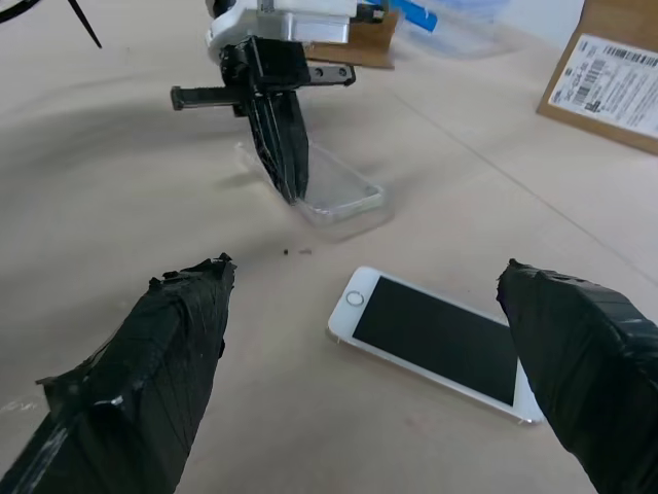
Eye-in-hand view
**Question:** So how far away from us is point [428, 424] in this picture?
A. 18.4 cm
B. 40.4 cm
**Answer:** A. 18.4 cm

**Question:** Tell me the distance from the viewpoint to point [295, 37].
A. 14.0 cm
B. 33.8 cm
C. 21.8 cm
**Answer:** C. 21.8 cm

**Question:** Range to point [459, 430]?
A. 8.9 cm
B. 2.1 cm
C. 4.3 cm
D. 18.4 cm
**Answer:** D. 18.4 cm

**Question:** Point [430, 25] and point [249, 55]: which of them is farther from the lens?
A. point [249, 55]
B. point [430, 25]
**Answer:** B. point [430, 25]

